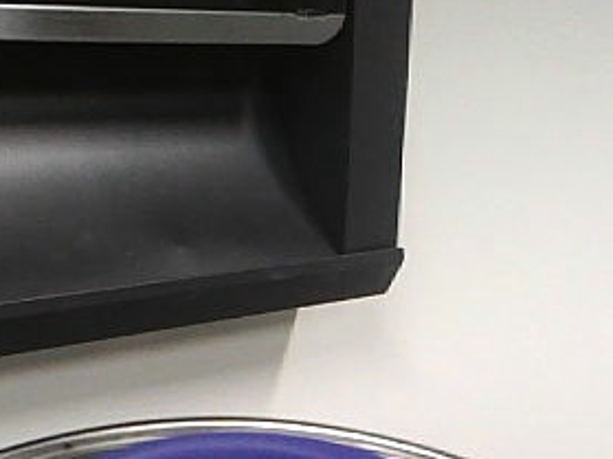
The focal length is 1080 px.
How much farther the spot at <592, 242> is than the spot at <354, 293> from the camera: 19.6 centimetres.
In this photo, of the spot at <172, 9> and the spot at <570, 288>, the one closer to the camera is the spot at <172, 9>.
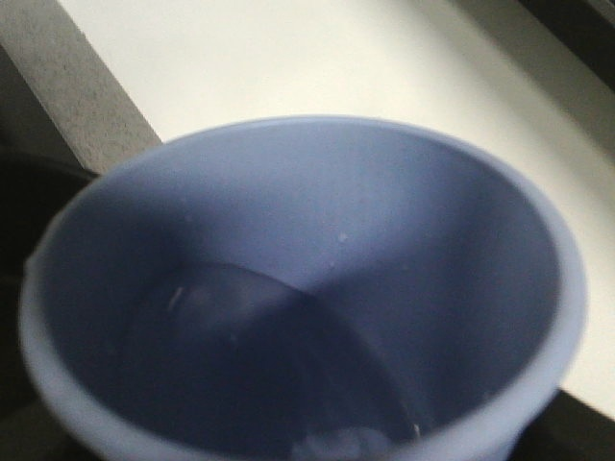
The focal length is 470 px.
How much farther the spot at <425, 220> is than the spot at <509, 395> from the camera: 4.3 centimetres.
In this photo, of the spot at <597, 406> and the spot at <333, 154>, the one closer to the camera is the spot at <333, 154>.
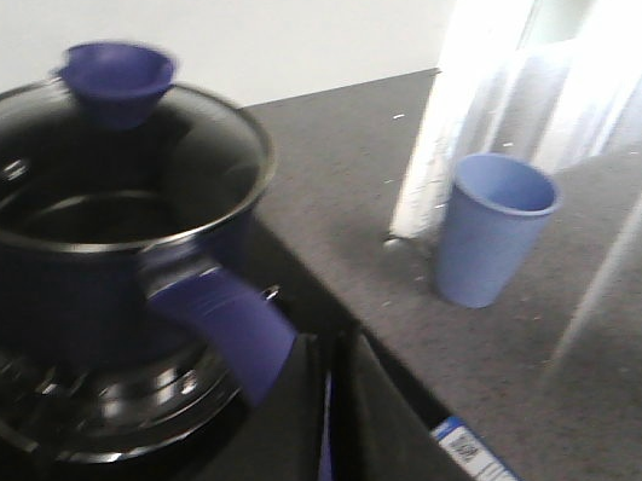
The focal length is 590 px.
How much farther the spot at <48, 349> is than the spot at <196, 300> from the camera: 5.2 centimetres.
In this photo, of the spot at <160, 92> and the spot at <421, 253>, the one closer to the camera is the spot at <160, 92>.
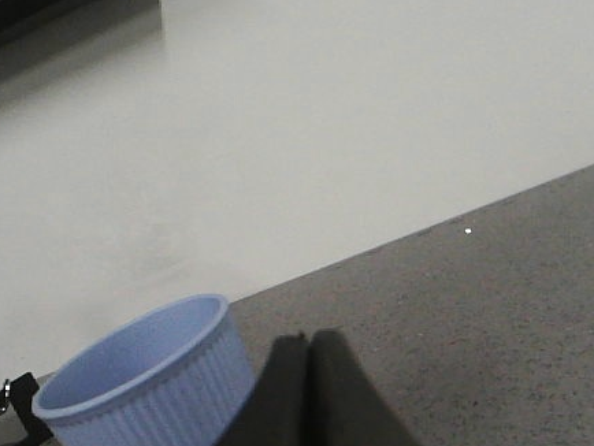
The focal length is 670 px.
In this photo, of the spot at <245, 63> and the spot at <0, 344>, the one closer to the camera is the spot at <245, 63>.
